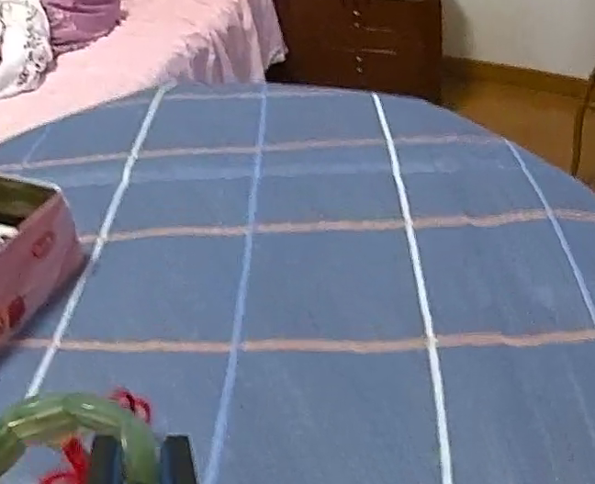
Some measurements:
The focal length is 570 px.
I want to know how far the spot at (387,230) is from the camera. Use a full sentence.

Along the camera's viewing axis, the spot at (387,230) is 0.315 m out.

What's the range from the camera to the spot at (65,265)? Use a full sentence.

The camera sees the spot at (65,265) at a depth of 0.294 m.

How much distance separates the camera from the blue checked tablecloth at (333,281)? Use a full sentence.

By my estimate, the blue checked tablecloth at (333,281) is 0.286 m from the camera.

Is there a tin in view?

yes

